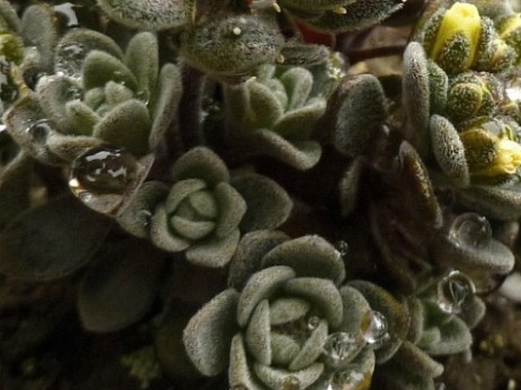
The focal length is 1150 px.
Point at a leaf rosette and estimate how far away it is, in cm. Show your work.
Pixel: (287, 325)
Edges: (212, 299), (374, 357)
Size in pixels = √((374 - 212)² + (357 - 299)²) = 172 px
Physical size ≈ 1.2 cm
Distance from the camera = focal length × physical size / size in pixels = 1150 × 1.2 / 172 = 8.0 cm
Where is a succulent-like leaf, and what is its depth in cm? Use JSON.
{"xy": [416, 96], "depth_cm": 7.9}
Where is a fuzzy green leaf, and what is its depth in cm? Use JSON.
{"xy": [212, 333], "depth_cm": 7.7}
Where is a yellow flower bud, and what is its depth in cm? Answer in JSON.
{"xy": [455, 37], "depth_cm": 8.0}
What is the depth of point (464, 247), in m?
0.084
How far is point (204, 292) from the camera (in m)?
0.082
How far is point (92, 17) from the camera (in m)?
0.086
